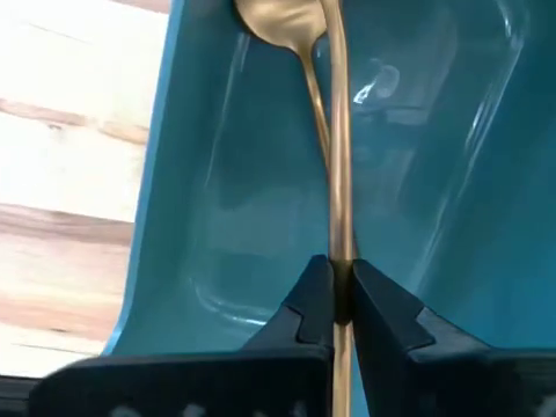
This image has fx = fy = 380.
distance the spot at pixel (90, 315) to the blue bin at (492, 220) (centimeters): 19
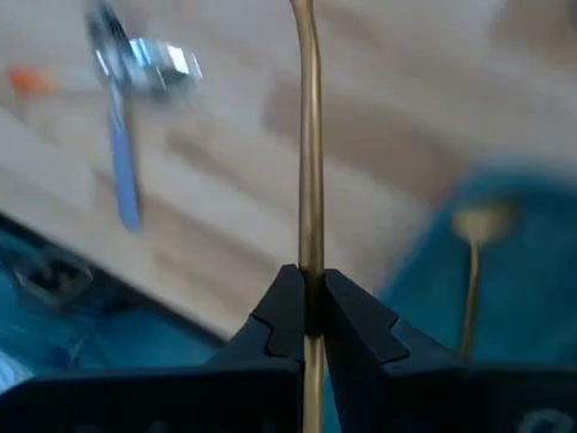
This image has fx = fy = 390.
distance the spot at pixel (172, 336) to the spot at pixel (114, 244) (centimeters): 10
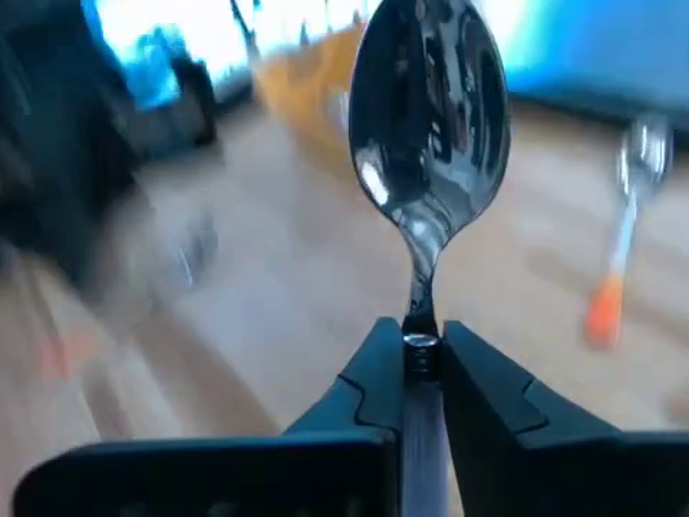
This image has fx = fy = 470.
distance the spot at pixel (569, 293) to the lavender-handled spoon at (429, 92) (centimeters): 21
